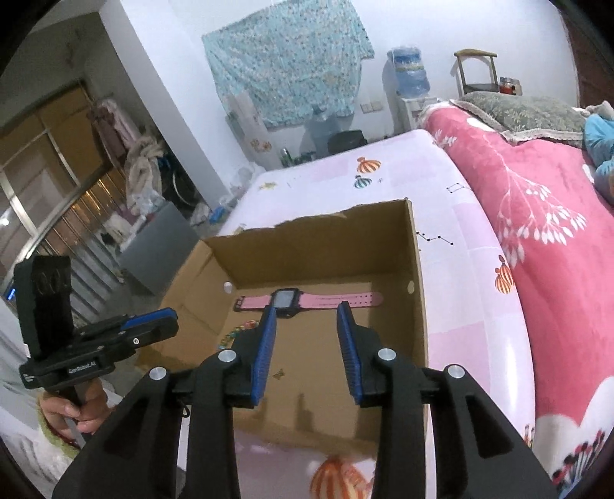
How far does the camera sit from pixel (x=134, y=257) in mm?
1255 mm
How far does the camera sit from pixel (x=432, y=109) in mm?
552 mm
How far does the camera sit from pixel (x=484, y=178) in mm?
309 mm
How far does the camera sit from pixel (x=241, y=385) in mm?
65 mm
